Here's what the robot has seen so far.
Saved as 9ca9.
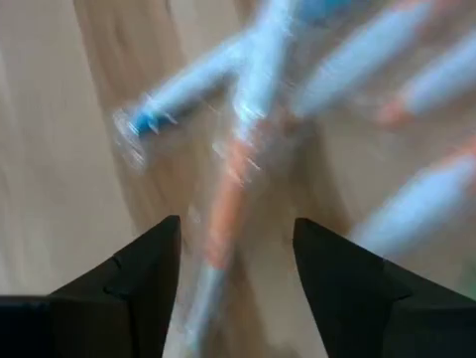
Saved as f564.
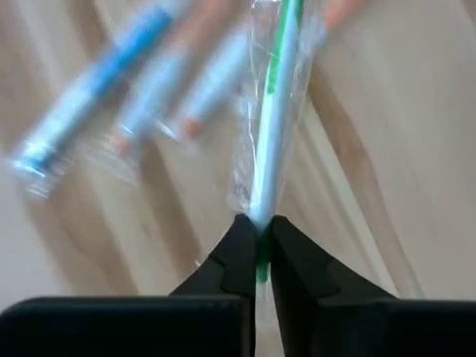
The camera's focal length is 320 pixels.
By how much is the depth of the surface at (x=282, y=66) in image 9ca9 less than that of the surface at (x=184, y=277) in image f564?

4.4 centimetres.

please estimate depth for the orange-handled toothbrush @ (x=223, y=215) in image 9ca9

Roughly 13.3 centimetres.

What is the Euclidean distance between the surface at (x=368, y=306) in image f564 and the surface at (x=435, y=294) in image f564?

Roughly 16.4 centimetres.

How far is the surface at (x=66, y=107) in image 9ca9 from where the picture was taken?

Roughly 14.3 centimetres.

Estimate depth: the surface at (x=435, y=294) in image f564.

Roughly 17.1 centimetres.

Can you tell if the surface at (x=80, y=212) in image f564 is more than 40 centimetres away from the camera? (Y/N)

N.

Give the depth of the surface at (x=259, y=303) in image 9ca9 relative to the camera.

Roughly 12.9 centimetres.

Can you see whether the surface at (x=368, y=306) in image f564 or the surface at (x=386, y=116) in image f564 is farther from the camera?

The surface at (x=386, y=116) in image f564.

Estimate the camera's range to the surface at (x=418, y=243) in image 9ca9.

Roughly 12.5 centimetres.

